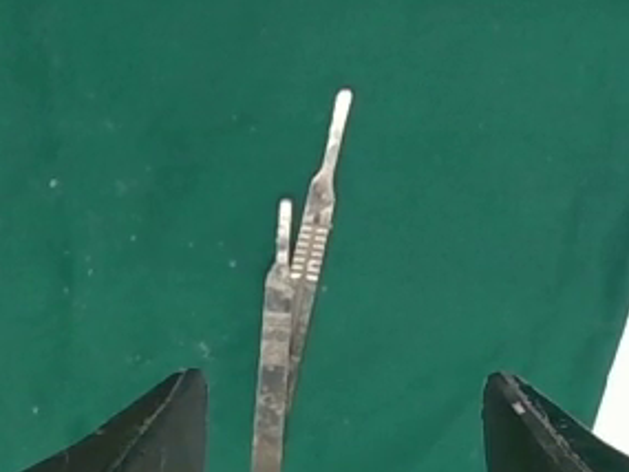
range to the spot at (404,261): 11.2 in
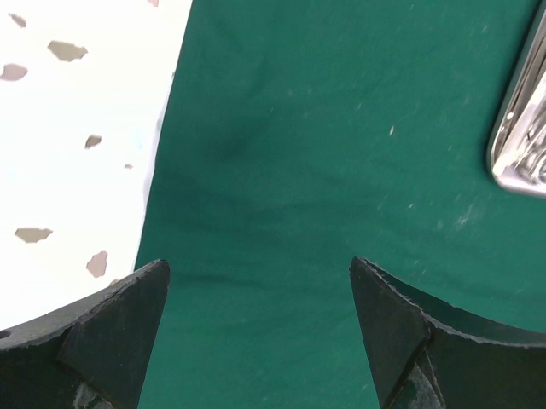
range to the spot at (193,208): 8.4 in
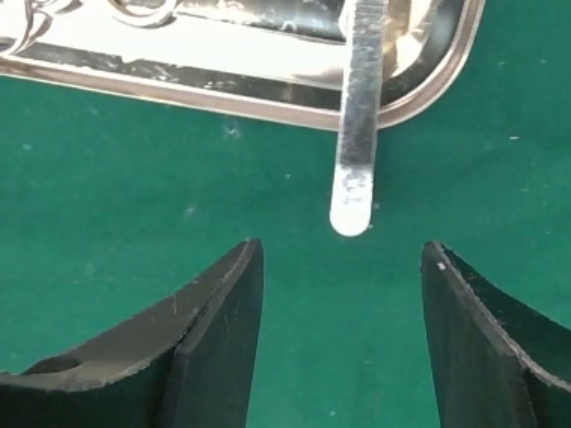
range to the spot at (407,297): 8.5 in
